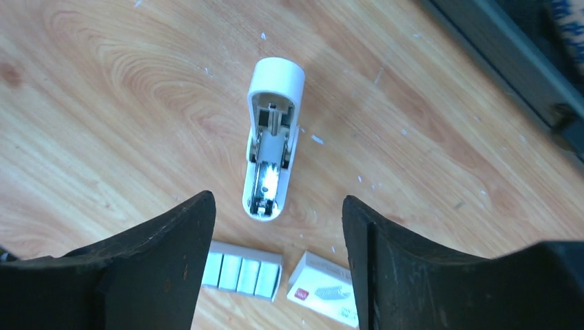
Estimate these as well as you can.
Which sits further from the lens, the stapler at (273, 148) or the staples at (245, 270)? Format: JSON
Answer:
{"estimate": "staples"}
